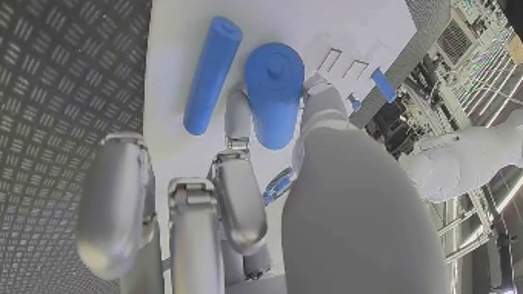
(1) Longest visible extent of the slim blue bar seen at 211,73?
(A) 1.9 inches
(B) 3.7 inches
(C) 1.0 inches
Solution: A
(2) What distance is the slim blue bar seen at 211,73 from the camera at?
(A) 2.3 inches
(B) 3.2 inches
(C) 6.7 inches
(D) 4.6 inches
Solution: B
